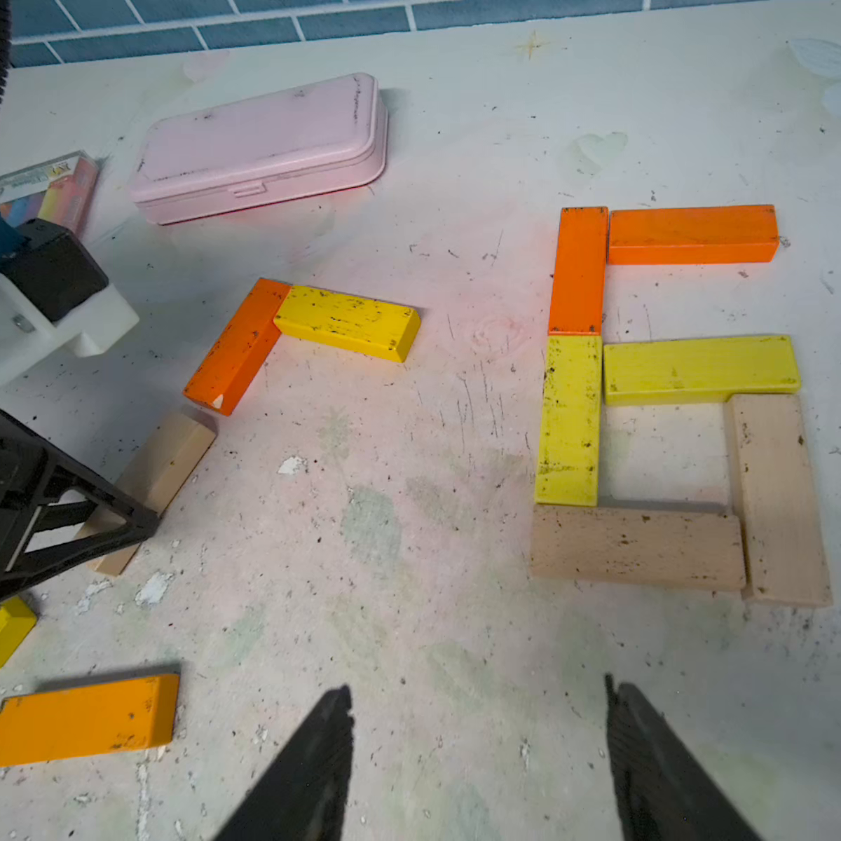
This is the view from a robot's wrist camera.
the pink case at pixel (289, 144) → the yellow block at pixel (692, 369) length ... 31.4 cm
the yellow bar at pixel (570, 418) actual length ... 8.7 cm
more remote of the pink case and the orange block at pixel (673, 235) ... the pink case
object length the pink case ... 20.5 cm
